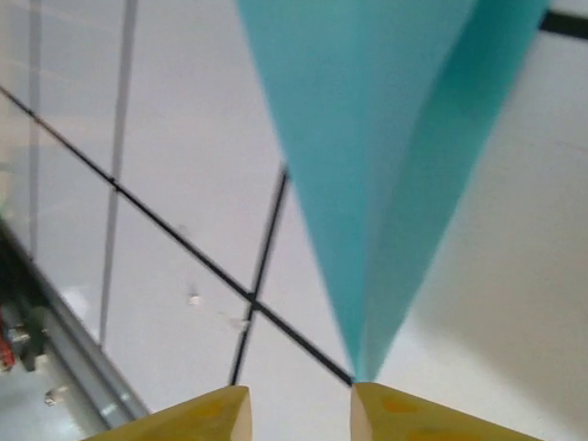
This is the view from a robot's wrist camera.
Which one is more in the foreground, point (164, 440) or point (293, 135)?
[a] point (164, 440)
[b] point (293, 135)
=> [a]
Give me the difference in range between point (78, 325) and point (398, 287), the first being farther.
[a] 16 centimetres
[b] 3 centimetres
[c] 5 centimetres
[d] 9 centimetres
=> [a]
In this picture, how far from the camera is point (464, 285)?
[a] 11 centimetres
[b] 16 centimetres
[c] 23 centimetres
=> [a]
